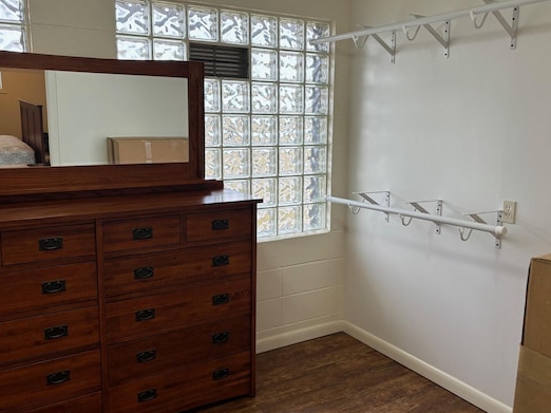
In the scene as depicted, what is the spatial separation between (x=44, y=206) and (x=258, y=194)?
1.22 meters

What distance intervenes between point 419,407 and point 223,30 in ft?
7.08

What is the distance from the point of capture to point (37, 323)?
1942 mm

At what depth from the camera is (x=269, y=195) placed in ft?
9.89

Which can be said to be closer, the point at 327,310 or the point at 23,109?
the point at 23,109

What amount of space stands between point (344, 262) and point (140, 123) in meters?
1.56

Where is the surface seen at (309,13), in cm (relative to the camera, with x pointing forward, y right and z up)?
(291, 20, 111)

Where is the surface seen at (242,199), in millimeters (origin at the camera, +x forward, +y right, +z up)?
(2316, -150, 34)

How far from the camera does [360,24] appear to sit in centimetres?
300

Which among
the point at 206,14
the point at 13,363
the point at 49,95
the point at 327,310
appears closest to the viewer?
the point at 13,363

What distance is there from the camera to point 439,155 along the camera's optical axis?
2.55 m

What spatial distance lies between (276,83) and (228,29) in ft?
1.31

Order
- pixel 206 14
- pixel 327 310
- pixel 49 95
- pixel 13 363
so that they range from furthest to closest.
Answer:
1. pixel 327 310
2. pixel 206 14
3. pixel 49 95
4. pixel 13 363

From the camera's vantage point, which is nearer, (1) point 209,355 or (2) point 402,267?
(1) point 209,355

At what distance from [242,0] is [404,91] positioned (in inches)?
39.1

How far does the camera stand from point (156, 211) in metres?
2.11

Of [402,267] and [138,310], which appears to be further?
[402,267]

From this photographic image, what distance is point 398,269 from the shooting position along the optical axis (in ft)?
9.42

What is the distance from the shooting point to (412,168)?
2714 millimetres

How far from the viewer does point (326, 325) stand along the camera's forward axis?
10.7 feet

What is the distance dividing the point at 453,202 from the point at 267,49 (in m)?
1.31

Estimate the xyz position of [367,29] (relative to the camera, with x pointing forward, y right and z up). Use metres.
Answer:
(2.74, 0.50, 0.96)

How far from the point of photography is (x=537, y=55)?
2.07 meters
